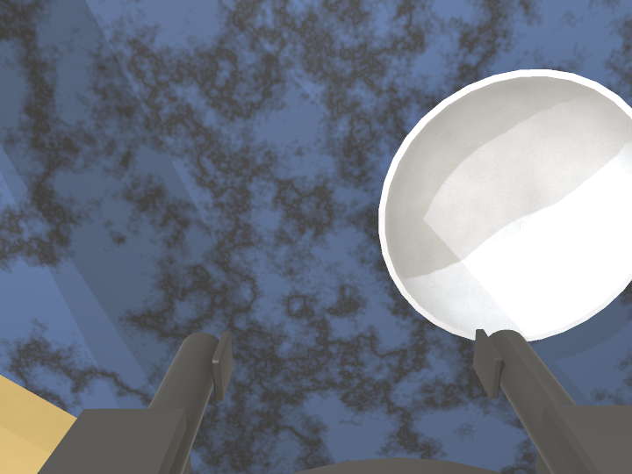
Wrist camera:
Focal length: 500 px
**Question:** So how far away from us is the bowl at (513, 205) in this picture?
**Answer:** The distance between the lens and the bowl at (513, 205) is 11.2 inches.

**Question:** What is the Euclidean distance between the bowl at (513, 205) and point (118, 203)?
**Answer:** The real-world distance between the bowl at (513, 205) and point (118, 203) is approximately 9.0 inches.

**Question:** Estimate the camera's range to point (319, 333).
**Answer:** The camera is separated from point (319, 333) by 12.3 inches.

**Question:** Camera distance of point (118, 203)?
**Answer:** Measured from the camera, point (118, 203) is 11.4 inches away.

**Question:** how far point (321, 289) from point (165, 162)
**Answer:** Straight-line distance, point (321, 289) to point (165, 162): 4.6 inches.

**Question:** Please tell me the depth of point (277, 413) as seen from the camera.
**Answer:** The distance from the camera to point (277, 413) comes out to 13.0 inches.

